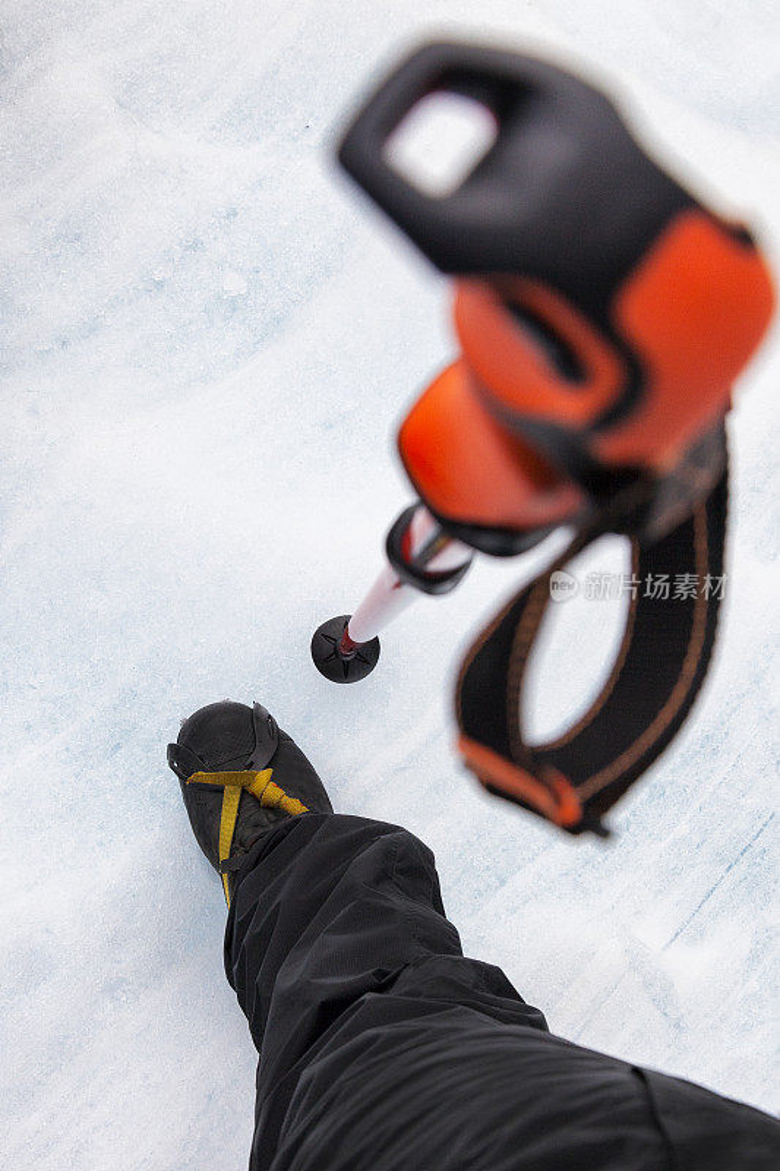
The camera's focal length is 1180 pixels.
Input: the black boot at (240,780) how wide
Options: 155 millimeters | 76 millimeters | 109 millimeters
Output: 109 millimeters
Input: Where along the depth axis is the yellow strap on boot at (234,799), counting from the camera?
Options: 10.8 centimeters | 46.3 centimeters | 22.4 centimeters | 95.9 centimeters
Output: 95.9 centimeters
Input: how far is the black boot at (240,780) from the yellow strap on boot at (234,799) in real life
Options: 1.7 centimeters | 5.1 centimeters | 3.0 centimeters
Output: 1.7 centimeters
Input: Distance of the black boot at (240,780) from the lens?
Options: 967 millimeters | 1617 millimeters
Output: 967 millimeters
